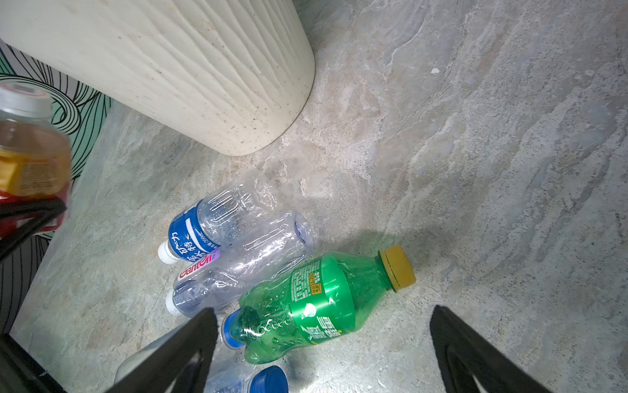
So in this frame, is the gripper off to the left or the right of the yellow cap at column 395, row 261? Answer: left
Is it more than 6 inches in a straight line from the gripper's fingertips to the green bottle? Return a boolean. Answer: False
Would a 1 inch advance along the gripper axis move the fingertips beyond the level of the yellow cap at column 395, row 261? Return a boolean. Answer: False
